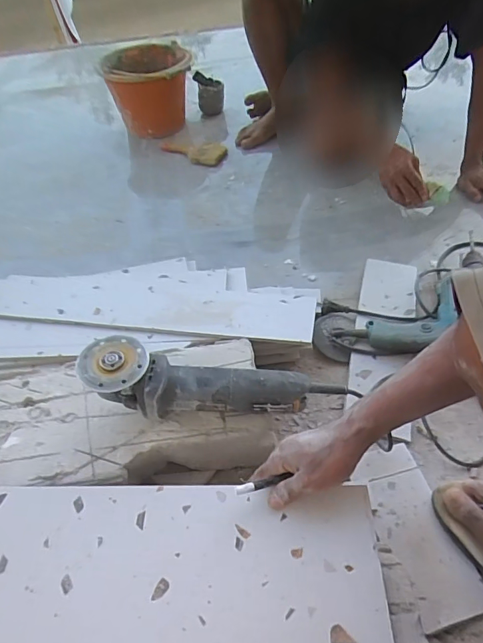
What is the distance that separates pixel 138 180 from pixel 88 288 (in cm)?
52.9

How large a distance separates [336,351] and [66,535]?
1.568ft

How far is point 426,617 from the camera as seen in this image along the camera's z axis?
0.48 meters

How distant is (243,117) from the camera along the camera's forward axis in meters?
1.37

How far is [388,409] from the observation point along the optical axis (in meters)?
0.44

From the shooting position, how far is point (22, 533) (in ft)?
1.57

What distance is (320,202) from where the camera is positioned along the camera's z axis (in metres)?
1.05

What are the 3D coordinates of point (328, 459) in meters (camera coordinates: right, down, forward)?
(0.091, 0.144, 0.449)

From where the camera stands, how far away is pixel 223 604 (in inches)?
16.57

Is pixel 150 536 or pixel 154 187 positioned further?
pixel 154 187

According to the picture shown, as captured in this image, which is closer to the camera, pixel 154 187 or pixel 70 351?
pixel 70 351

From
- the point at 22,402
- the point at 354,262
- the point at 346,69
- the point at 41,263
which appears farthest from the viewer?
the point at 346,69

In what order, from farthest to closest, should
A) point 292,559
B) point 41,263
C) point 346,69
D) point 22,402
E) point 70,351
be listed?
point 346,69 > point 41,263 > point 70,351 > point 22,402 > point 292,559

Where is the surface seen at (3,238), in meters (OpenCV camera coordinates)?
(-0.565, -0.197, 1.030)

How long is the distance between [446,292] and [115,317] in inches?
22.56

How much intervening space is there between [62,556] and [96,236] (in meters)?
0.73

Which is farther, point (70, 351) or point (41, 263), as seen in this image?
point (41, 263)

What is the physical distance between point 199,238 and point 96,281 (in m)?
0.28

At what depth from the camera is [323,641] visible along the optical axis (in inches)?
15.70

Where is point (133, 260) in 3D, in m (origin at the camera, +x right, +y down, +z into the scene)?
(-0.241, -0.137, 0.965)

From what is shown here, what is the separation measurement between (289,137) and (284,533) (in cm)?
115.8

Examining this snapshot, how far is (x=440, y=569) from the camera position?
0.52 m

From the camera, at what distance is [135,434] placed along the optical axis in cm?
56.4
